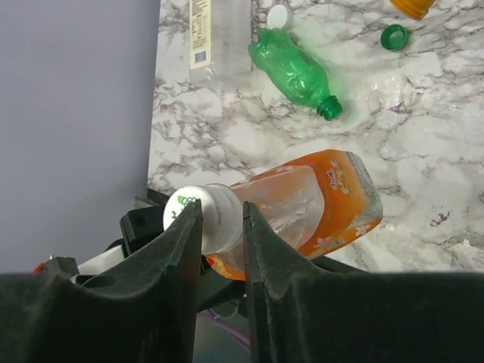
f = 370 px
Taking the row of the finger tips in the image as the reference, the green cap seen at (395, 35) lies above it.
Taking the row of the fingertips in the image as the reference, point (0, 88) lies above it.
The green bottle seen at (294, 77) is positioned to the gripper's right.
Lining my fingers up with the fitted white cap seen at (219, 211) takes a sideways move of 0.003 m left.
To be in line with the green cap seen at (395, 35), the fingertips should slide 0.189 m right.
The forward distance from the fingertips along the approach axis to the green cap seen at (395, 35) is 0.311 m.
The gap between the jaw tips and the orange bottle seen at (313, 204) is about 0.063 m.
